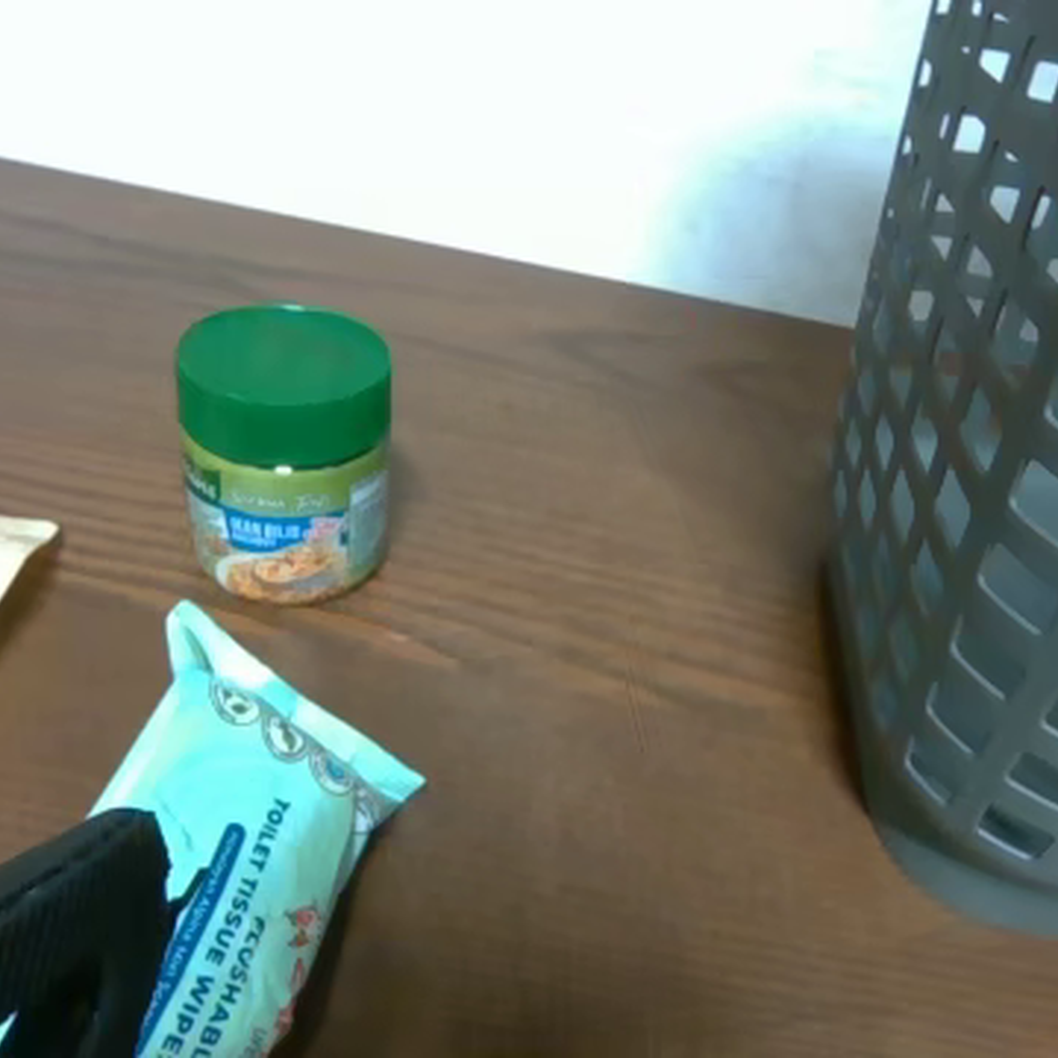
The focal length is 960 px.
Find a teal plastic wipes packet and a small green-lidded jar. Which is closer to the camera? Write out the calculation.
Teal plastic wipes packet: pixel (268, 789), depth ≈ 22.4 cm
Small green-lidded jar: pixel (283, 365), depth ≈ 29.7 cm
Depths: 22.4 < 29.7
Closer to the camera: teal plastic wipes packet
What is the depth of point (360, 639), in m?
0.328
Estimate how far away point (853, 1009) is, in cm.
25.7
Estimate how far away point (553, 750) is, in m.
0.306
